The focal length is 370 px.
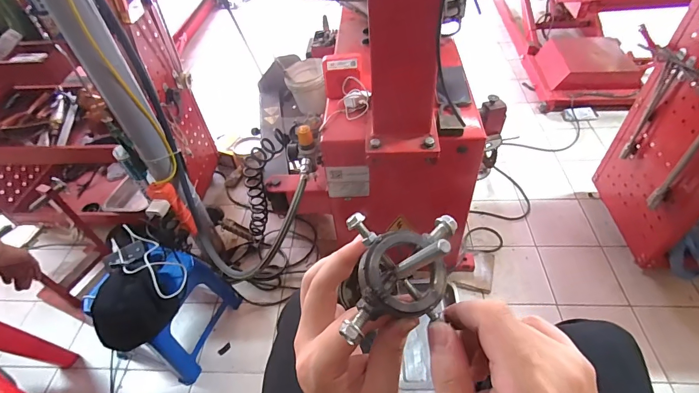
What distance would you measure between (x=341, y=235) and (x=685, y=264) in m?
1.004

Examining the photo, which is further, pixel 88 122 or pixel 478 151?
pixel 88 122

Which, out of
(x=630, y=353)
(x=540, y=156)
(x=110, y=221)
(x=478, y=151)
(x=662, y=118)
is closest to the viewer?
(x=630, y=353)

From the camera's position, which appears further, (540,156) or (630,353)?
(540,156)

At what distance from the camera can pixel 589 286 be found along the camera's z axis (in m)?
1.114

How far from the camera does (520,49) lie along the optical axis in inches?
82.57

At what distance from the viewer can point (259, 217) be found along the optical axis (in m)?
1.259

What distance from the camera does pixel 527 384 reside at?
0.171 m

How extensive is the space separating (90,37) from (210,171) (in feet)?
2.715

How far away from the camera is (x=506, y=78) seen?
205.7 cm

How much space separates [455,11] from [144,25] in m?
0.896

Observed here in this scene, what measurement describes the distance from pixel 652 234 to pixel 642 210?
0.076 meters

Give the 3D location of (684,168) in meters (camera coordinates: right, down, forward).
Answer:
(0.816, -0.068, 0.891)

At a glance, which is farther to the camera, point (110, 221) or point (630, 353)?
point (110, 221)

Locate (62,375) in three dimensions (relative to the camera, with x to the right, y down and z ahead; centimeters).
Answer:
(-82.6, 51.4, 105.4)

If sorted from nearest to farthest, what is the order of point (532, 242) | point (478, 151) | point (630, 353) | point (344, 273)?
1. point (344, 273)
2. point (630, 353)
3. point (478, 151)
4. point (532, 242)

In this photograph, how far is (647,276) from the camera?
3.602 feet

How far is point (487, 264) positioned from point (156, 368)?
1.034 meters

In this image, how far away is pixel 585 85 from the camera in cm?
169.9

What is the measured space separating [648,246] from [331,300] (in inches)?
45.74

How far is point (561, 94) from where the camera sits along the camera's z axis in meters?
1.714

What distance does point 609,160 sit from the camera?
1.223 metres

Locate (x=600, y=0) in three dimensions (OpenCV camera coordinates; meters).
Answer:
(0.921, -0.722, 1.347)
